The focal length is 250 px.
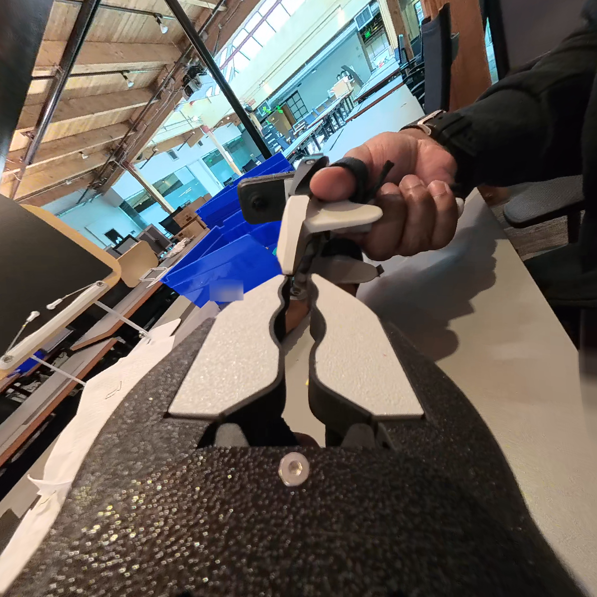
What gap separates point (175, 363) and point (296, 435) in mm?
153

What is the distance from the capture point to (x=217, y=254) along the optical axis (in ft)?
1.251

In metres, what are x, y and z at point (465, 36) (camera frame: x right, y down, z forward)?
(0.735, -1.148, 1.099)

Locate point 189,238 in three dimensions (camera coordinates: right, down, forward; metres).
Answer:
(-1.101, -0.608, 2.531)

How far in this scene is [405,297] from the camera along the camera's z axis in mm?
236

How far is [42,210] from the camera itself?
538mm

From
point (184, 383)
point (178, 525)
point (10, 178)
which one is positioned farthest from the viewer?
point (10, 178)

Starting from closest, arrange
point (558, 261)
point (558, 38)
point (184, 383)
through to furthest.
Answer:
1. point (184, 383)
2. point (558, 261)
3. point (558, 38)

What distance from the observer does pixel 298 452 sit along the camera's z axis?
5.2 cm

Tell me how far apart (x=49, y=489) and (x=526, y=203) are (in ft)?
2.401

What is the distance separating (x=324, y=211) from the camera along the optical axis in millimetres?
156

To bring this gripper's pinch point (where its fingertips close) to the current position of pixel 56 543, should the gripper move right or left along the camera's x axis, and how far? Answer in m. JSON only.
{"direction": "left", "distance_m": 0.041}

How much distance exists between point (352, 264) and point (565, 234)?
1.343 meters

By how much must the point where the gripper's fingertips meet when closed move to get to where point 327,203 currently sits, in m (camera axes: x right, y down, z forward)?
(0.020, -0.052, 0.022)

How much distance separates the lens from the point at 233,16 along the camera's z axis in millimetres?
4407

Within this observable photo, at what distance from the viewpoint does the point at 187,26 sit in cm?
117.3

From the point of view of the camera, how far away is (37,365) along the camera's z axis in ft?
9.801

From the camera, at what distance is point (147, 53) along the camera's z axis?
4.181m

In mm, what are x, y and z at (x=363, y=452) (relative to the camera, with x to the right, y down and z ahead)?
(14, 32, 52)

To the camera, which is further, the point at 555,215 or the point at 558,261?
the point at 555,215

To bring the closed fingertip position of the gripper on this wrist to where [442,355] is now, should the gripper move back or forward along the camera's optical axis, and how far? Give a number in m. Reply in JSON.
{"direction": "forward", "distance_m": 0.034}

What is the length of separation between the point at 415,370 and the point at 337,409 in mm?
27

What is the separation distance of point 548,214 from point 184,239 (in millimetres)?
2669

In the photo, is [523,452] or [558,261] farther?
[558,261]

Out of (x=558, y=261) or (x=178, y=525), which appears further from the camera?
(x=558, y=261)

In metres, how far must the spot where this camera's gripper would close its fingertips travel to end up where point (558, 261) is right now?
0.274

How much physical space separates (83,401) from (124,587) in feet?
1.662
